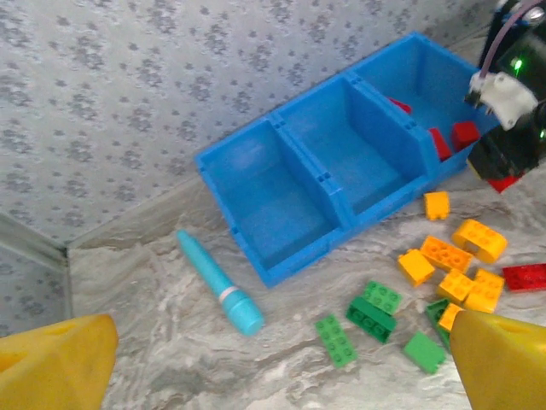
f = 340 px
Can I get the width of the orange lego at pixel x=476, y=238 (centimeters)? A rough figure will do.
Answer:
It measures about 4 centimeters.
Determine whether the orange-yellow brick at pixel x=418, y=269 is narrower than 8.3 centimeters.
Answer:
yes
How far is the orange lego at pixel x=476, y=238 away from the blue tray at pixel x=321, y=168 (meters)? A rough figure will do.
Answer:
It's about 0.24 meters.
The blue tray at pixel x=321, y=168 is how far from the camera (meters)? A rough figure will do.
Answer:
0.49 meters.
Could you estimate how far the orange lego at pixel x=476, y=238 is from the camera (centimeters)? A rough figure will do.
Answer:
Maybe 46 centimeters.
